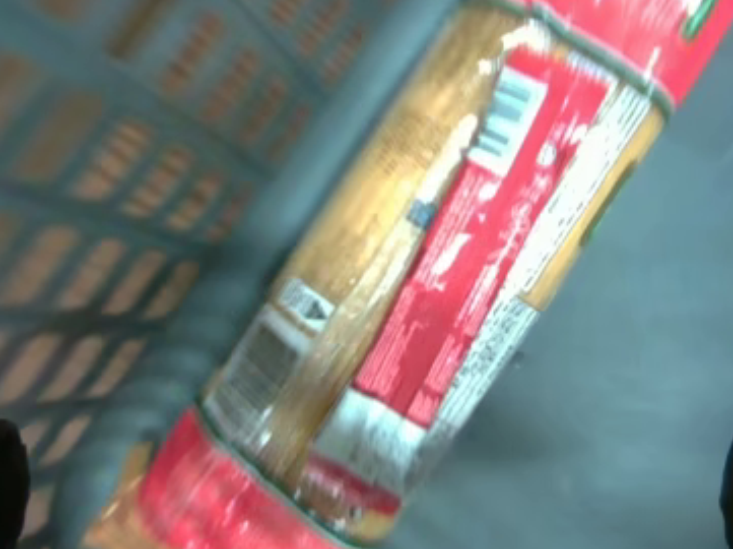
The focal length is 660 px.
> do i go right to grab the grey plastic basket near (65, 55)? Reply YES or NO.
NO
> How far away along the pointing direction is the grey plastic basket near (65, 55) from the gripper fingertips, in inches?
Around 3.2 inches
